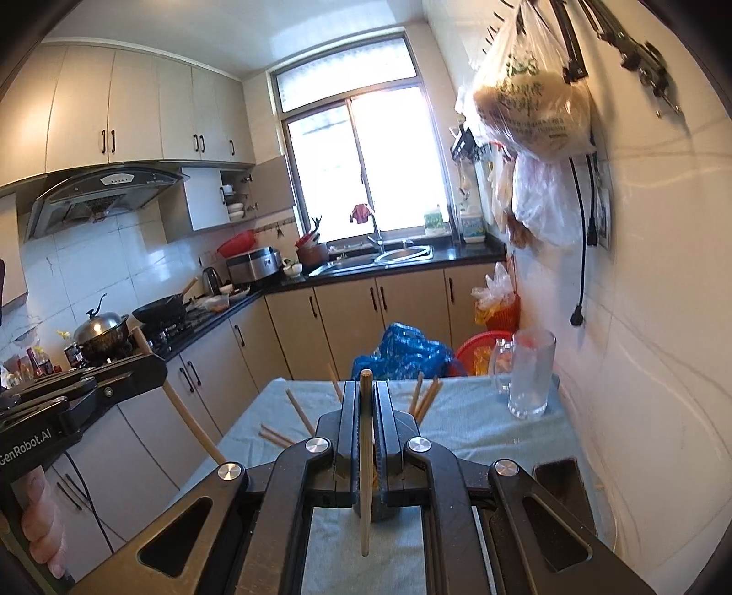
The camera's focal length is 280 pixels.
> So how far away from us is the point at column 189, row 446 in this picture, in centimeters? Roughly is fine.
100 centimeters
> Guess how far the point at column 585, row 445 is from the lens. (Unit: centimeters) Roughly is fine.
47 centimeters
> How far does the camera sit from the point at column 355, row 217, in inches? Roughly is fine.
68 inches
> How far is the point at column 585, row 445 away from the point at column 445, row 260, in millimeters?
1096 millimeters
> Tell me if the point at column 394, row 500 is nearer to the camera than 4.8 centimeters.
no
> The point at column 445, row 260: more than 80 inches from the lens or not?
no
